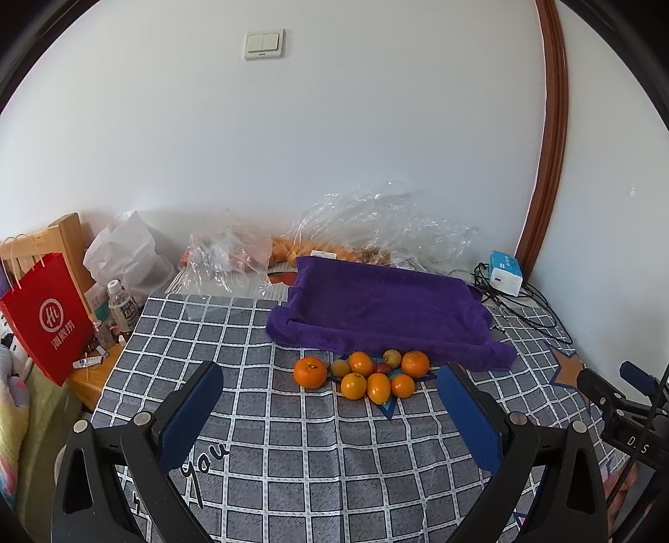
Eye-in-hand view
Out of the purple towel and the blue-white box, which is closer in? The purple towel
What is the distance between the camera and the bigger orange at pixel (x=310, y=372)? Approximately 30.1 cm
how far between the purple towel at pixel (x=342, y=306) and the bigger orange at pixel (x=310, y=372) Approximately 17.3 cm
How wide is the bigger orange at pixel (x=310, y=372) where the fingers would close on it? Approximately 4.2 cm
